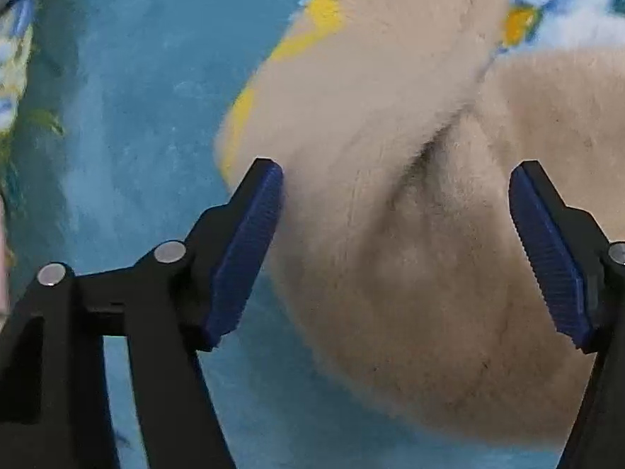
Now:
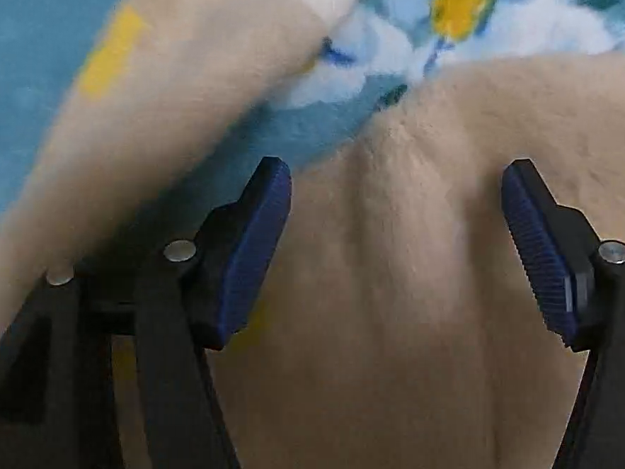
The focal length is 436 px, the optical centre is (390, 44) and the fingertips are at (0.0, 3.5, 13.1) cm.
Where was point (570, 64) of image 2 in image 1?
[590, 53]
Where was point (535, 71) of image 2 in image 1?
[560, 59]
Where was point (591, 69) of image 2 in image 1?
[607, 55]
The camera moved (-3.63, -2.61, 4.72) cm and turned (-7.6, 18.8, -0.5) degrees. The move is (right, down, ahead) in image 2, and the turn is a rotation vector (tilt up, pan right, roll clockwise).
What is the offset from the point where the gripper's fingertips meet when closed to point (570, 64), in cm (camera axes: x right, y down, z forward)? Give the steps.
In image 1: (590, 53)
Lens distortion: significant, but it mostly cancels in the depth
Without the rotation = (590, 53) rotated by (7.6, -18.8, 0.5) degrees = (435, -3)
Disparity in x = 435 - 570 = -135 px
Pixels from centre = 435 - 390 = 45 px
Depth = (focal length × move right - pixels from centre × move ahead) / disparity = (436 × (-3.63) - 45 × 4.72) / (-135) = (-1582.68 - 212.4) / (-135) = -1795.08 / (-135) = 13.3 cm
Right of the camera ≈ 5.9 cm
Down from the camera ≈ 0.6 cm
Offset = (right, down, depth) - fingertips = (5.9, 0.6, 13.3) - (0.0, 3.5, 13.1) = (5.9, -2.9, 0.2) cm
Would closing now pinch that exact spot? no
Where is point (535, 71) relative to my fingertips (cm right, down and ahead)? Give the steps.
In image 1: (560, 59)
Lens distortion: small
Without the rotation = (560, 59) rotated by (7.6, -18.8, 0.5) degrees = (409, 2)
Disparity in x = 409 - 535 = -126 px
Pixels from centre = 409 - 390 = 19 px
Depth = (focal length × move right - pixels from centre × move ahead) / disparity = (436 × (-3.63) - 19 × 4.72) / (-126) = (-1582.68 - 89.68) / (-126) = -1672.36 / (-126) = 13.3 cm
Right of the camera ≈ 4.6 cm
Down from the camera ≈ 0.9 cm
Offset = (right, down, depth) - fingertips = (4.6, 0.9, 13.3) - (0.0, 3.5, 13.1) = (4.6, -2.6, 0.2) cm
Would closing now pinch that exact spot? no
